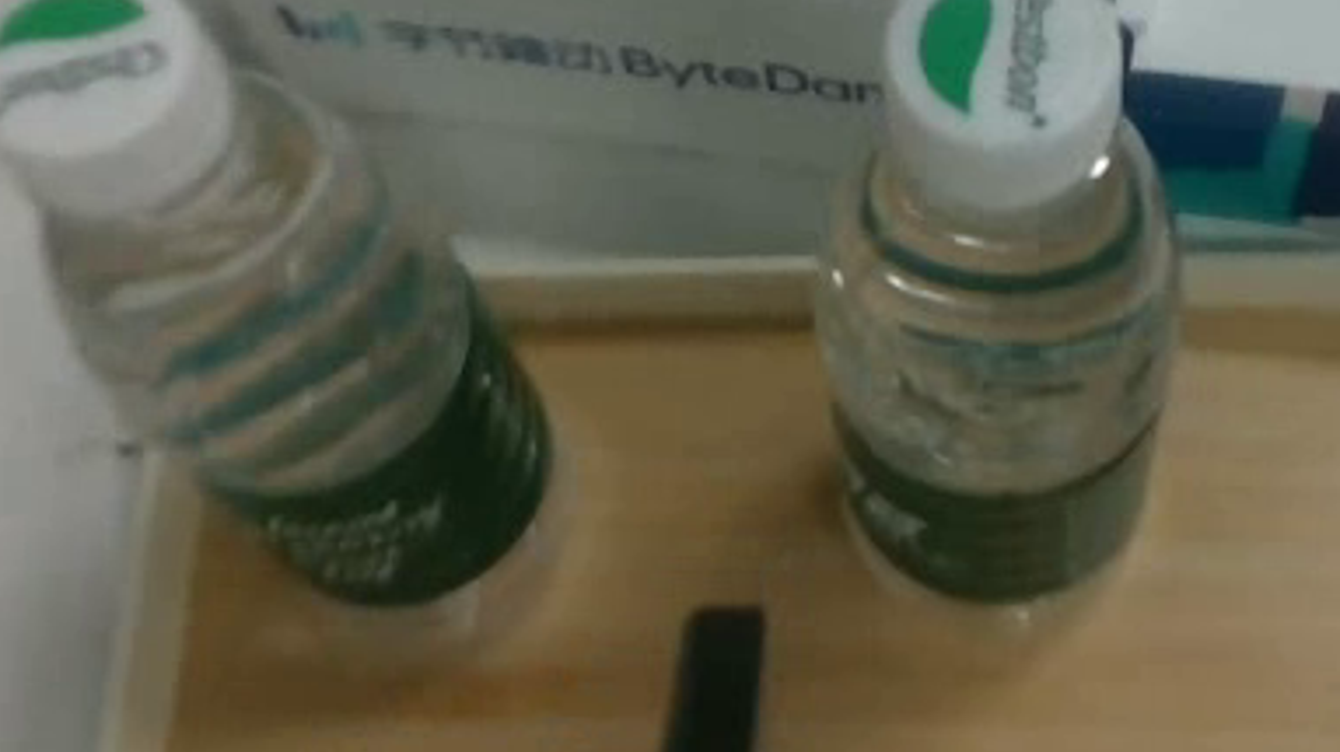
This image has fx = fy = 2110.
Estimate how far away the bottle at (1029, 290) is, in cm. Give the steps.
Real size ~ 5.6 cm
Endpoints: (826, 248), (1176, 321)
Size in pixels = sqrt((1176 - 826)**2 + (321 - 248)**2) = 358 px
Depth = focal length * real size / size in pixels = 2110 * 5.6 / 358 = 33.0 cm
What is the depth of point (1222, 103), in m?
0.418
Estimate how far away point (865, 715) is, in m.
0.434
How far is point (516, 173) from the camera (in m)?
0.492
